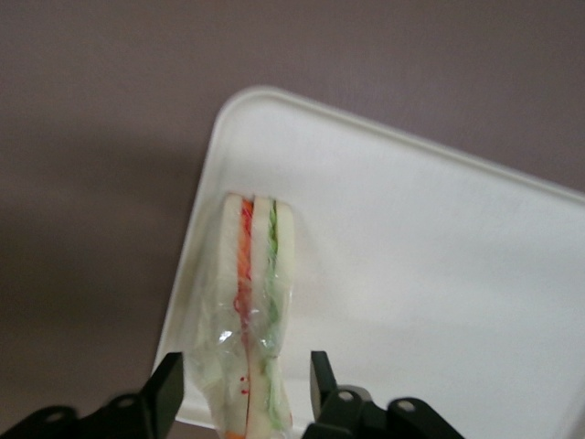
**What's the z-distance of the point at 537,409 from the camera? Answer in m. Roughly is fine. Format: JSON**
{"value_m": 0.32}

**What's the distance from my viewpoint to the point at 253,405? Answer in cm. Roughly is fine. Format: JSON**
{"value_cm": 17}

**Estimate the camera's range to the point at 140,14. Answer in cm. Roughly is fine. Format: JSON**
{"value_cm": 23}

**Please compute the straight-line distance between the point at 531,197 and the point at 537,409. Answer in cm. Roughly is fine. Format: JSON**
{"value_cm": 20}

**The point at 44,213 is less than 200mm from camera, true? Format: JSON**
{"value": false}

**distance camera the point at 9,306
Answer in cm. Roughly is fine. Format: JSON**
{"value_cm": 27}

